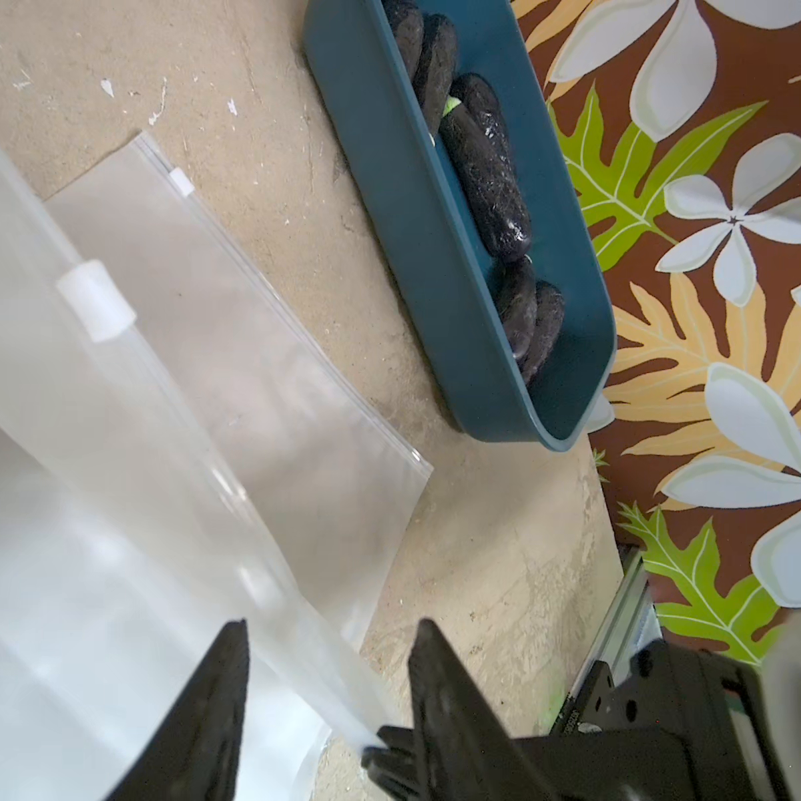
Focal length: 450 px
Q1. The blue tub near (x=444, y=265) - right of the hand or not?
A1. Yes

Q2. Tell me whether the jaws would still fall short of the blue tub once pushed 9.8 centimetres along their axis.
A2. Yes

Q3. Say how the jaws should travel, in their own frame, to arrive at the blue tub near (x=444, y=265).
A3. 6.9 centimetres to the right / 2.7 centimetres up / 22.9 centimetres forward

